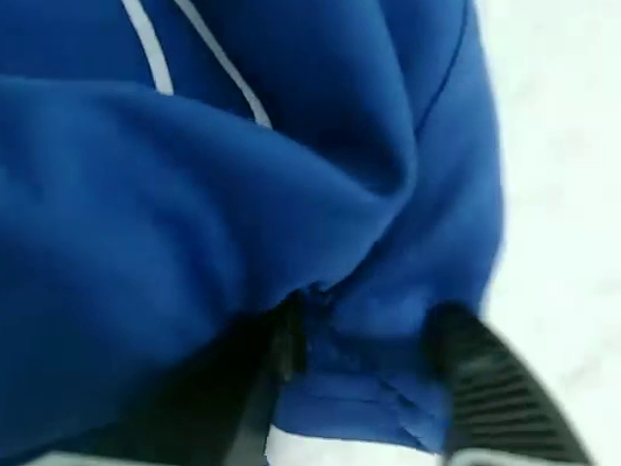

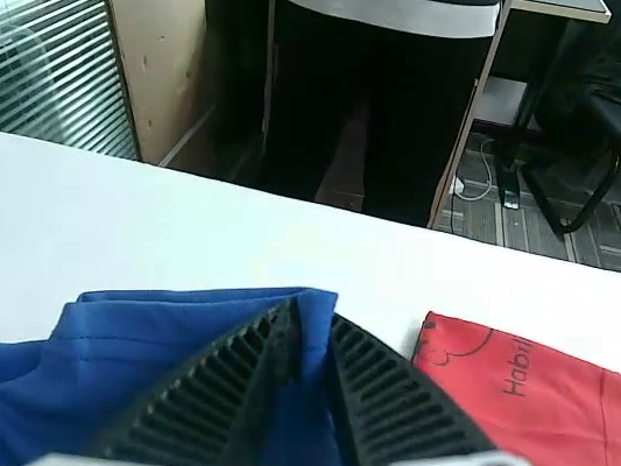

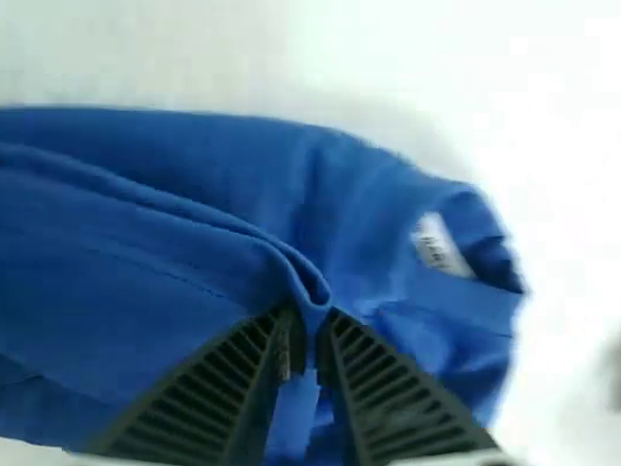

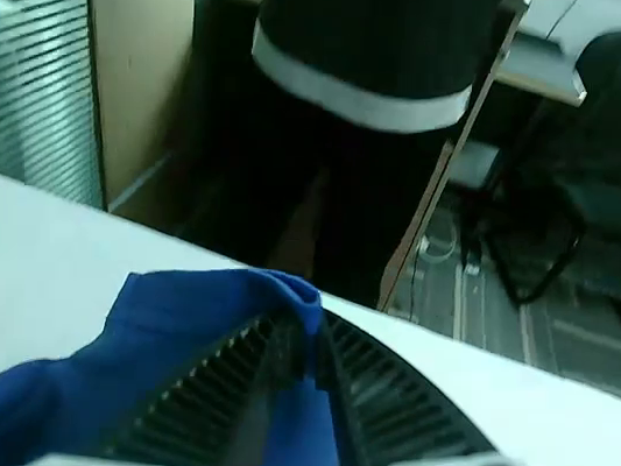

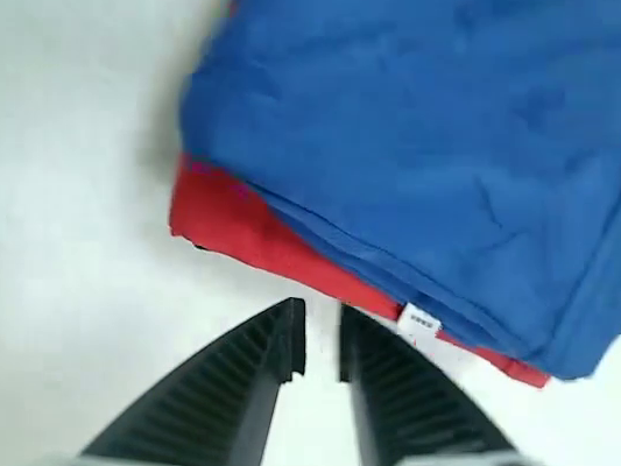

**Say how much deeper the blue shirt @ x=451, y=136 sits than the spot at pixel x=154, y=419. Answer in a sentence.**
The blue shirt @ x=451, y=136 is farther from the camera than the spot at pixel x=154, y=419 by 0.086 m.

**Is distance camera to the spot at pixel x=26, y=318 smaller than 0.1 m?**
No.

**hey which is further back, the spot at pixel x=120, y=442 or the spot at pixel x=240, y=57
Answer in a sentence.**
Of the spot at pixel x=120, y=442 and the spot at pixel x=240, y=57, the one sitting further away is the spot at pixel x=240, y=57.

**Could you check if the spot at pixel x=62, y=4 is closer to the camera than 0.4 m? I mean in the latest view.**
Yes.

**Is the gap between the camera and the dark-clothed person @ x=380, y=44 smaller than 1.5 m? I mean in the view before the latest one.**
Yes.

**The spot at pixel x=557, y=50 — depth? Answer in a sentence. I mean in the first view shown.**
The spot at pixel x=557, y=50 has a depth from the camera of 0.151 m.

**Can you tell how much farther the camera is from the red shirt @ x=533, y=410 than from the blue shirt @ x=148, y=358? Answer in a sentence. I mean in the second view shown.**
The depth of the red shirt @ x=533, y=410 minus the depth of the blue shirt @ x=148, y=358 comes out to 0.243 m.

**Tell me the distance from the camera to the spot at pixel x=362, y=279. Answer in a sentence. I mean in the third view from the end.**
From the lens, the spot at pixel x=362, y=279 is about 0.144 m away.

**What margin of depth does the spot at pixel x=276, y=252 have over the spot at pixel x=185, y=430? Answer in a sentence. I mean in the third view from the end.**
The offset in depth of the spot at pixel x=276, y=252 relative to the spot at pixel x=185, y=430 is 0.052 m.

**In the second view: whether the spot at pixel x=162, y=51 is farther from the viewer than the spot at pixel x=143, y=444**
Yes.

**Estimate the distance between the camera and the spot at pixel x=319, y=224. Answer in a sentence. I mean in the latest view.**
The photo places the spot at pixel x=319, y=224 at a depth of 0.169 m.

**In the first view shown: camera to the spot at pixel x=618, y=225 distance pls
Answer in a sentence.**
The camera's distance to the spot at pixel x=618, y=225 comes out to 0.157 m.

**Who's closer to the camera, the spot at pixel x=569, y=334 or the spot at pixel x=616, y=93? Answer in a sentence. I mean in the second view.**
Comparing how far the spot at pixel x=569, y=334 and the spot at pixel x=616, y=93 are from the camera, the nearer is the spot at pixel x=569, y=334.

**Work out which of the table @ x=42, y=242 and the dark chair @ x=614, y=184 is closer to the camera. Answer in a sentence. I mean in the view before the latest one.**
Of the table @ x=42, y=242 and the dark chair @ x=614, y=184, the shallower in depth is the table.

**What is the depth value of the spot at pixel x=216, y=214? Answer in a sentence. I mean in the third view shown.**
Seen from the camera, the spot at pixel x=216, y=214 lies at a depth of 0.145 m.

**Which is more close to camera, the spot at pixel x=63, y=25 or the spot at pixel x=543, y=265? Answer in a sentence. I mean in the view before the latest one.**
For the spot at pixel x=63, y=25 versus the spot at pixel x=543, y=265, closer to the camera is the spot at pixel x=63, y=25.

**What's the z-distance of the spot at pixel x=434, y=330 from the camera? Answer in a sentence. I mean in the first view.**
The z-distance from the camera to the spot at pixel x=434, y=330 is 0.122 m.

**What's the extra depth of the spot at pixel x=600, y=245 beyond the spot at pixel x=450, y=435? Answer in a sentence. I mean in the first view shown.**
The difference in camera distance, the spot at pixel x=600, y=245 minus the spot at pixel x=450, y=435, is 0.073 m.

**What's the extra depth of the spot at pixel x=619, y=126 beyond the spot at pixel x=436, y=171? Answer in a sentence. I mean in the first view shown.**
Relative to the camera, the spot at pixel x=619, y=126 is deeper than the spot at pixel x=436, y=171 by 0.023 m.

